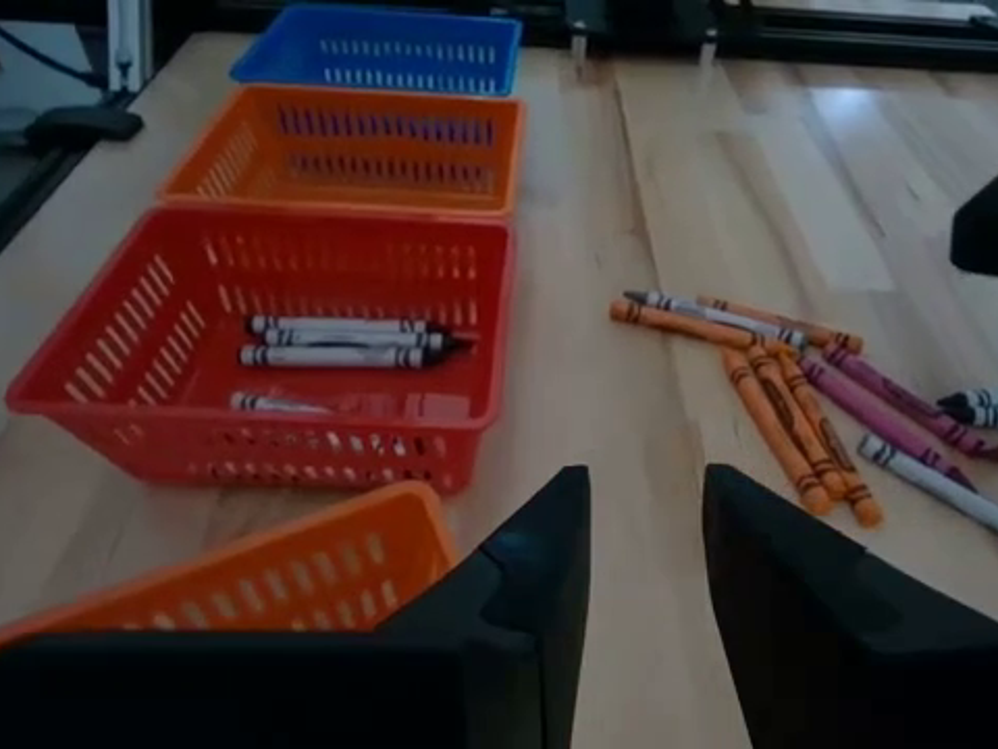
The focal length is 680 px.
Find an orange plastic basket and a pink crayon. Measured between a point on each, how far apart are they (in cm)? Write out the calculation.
Orange plastic basket: pixel (306, 146), depth ≈ 37.5 cm
Pink crayon: pixel (874, 417), depth ≈ 29.6 cm
Gap across the image ≈ 31.6 cm
Depth gap = 37.5 - 29.6 = 7.9 cm
Straight-line distance = sqrt(gap across the image^2 + depth gap^2) = sqrt(31.6^2 + 7.9^2) = 32.6 cm
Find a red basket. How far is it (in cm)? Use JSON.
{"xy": [136, 373], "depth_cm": 25.6}
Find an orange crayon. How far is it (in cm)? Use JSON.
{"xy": [805, 485], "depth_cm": 26.8}
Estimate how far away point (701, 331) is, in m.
0.327
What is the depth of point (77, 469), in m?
0.253
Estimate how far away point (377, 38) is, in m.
0.450
